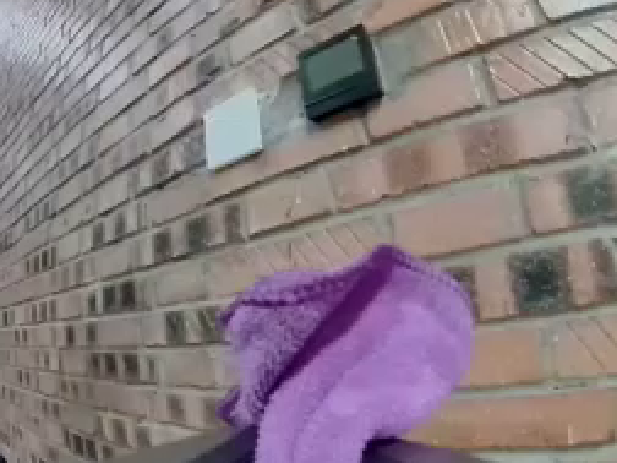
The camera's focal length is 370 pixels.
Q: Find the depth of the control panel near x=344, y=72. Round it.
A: roughly 37 cm
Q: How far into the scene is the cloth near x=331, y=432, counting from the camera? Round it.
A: roughly 8 cm
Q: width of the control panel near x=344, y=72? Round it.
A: roughly 9 cm
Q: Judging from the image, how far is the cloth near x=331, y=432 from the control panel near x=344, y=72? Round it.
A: roughly 37 cm
